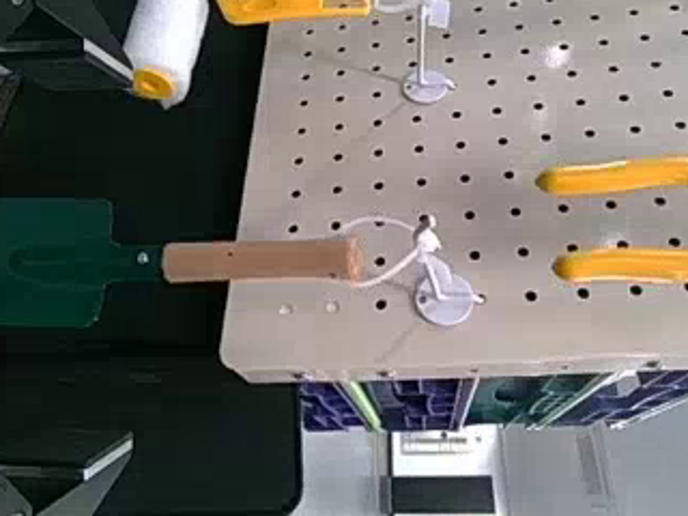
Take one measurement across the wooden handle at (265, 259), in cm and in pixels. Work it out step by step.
Actual size: about 8.8 cm
Edge pixels: (164, 261), (359, 258)
Apparent size = sqrt((359 - 164)^2 + (261 - 258)^2) = 195 px
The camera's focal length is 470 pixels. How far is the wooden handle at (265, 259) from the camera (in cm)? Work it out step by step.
Distance = focal length * actual size / apparent size = 470 * 8.8 / 195 = 21.2 cm
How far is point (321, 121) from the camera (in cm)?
35.6
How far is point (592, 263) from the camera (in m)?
0.18
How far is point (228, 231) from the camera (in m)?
0.34
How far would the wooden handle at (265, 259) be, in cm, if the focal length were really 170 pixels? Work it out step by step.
Distance = focal length * actual size / apparent size = 170 * 8.8 / 195 = 7.7 cm
